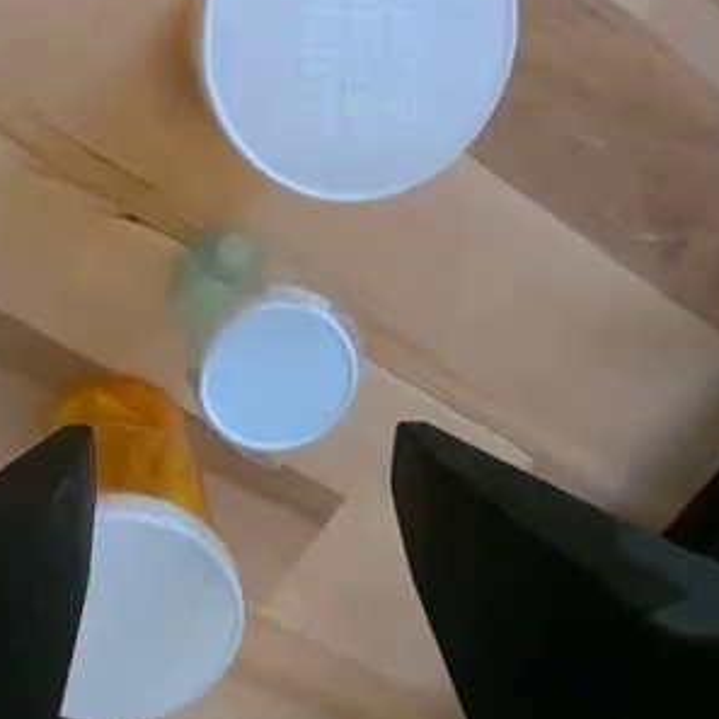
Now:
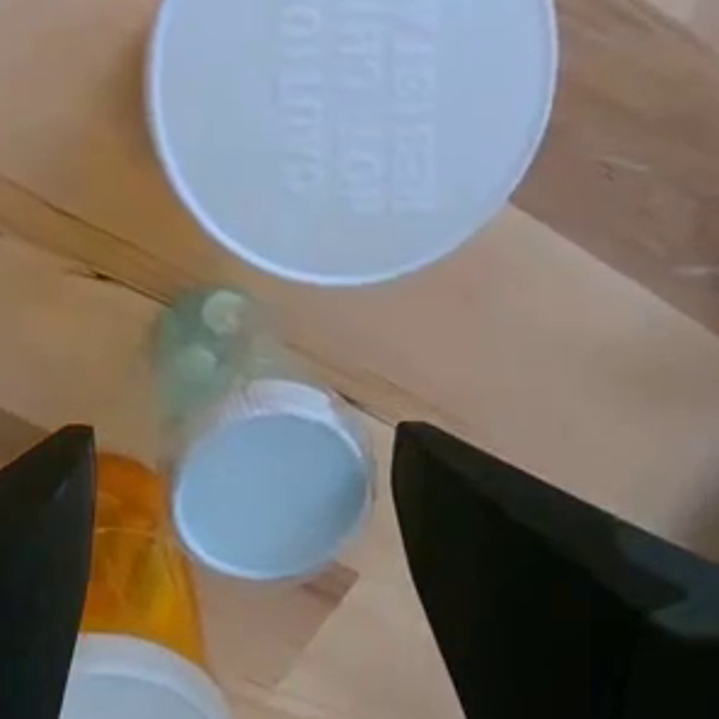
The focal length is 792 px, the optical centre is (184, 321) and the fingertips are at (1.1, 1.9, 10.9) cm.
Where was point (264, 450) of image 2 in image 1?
[274, 337]
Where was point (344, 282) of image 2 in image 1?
[344, 198]
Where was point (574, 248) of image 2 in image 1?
[542, 211]
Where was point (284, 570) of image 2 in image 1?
[288, 442]
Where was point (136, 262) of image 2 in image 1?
[161, 205]
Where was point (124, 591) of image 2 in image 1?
[149, 469]
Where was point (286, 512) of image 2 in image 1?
[291, 392]
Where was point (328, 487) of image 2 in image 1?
[326, 370]
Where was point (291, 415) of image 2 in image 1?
[298, 310]
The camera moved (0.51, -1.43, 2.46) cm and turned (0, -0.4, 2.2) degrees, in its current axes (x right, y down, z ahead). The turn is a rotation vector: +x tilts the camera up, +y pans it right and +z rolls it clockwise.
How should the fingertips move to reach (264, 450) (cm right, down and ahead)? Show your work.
Match in image 1: (274, 337)
Lens distortion: small
Corrected for the turn = (274, 337) rotated by (0, 0.4, -2.2) degrees = (280, 333)
Shift in y = 333 − 450 = -117 px
Pixels from centre = 333 − 321 = 12 px
Depth = (focal length × move down − pixels from centre × move ahead) / shift = (792 × (-1.43) − 12 × 2.46) / (-117) = (-1132.56 − 29.52) / (-117) = -1162.08 / (-117) = 9.9 cm
Right of the camera = (x − centre x) × depth / focal length = (264 − 184) × 9.9 / 792 = 1.0 cm
Down from the camera = (y − centre y) × depth / focal length = (450 − 321) × 9.9 / 792 = 1.6 cm
Offset = (right, down, depth) − fingertips = (1.0, 1.6, 9.9) − (1.1, 1.9, 10.9) = (-0.1, -0.3, -1.0) cm
Between the fingers? yes
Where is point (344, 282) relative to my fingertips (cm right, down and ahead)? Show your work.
Match in image 1: (344, 198)
Lens distortion: small
Corrected for the turn = (344, 198) rotated by (0, 0.4, -2.2) degrees = (345, 192)
Shift in y = 192 − 282 = -90 px
Pixels from centre = 192 − 321 = -129 px
Depth = (focal length × move down − pixels from centre × move ahead) / shift = (792 × (-1.43) − (-129) × 2.46) / (-90) = (-1132.56 − (-317.34)) / (-90) = -815.22 / (-90) = 9.1 cm
Right of the camera = (x − centre x) × depth / focal length = (344 − 184) × 9.1 / 792 = 1.8 cm
Down from the camera = (y − centre y) × depth / focal length = (282 − 321) × 9.1 / 792 = -0.4 cm
Offset = (right, down, depth) − fingertips = (1.8, -0.4, 9.1) − (1.1, 1.9, 10.9) = (0.7, -2.3, -1.8) cm
Between the fingers? no
